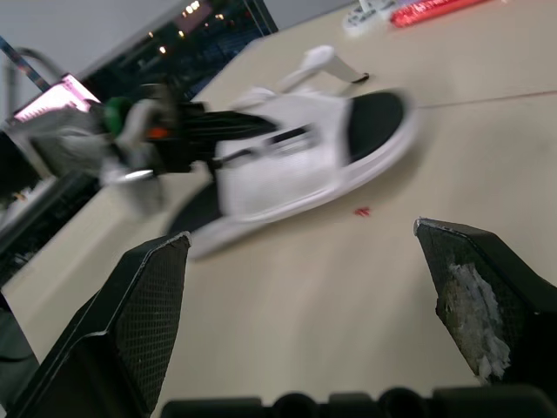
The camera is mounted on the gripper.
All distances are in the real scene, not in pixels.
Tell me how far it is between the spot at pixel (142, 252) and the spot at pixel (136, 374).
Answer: 2.5 centimeters.
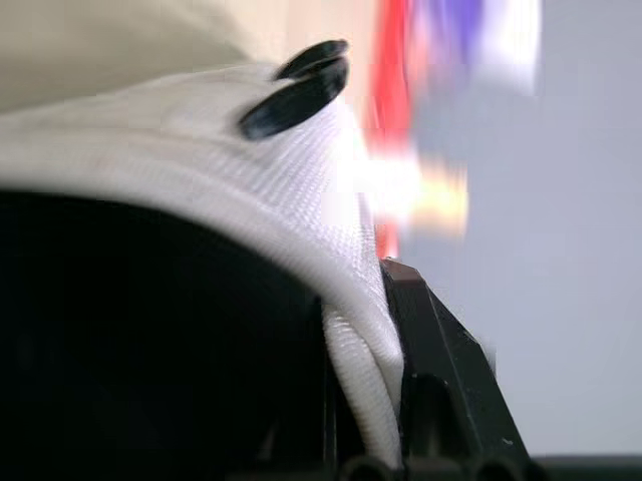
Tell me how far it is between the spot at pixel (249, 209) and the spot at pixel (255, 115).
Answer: 1.7 centimeters.
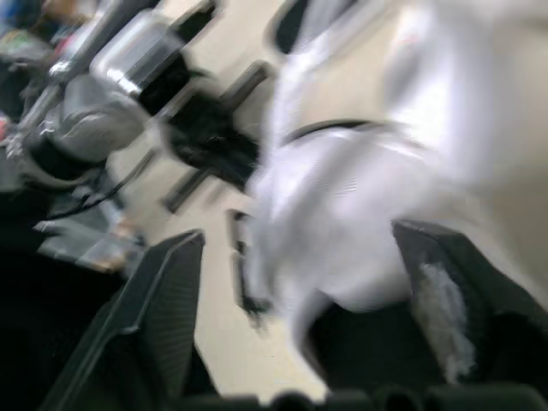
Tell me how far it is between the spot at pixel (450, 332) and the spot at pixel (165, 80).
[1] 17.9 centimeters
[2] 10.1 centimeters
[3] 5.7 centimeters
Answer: 1
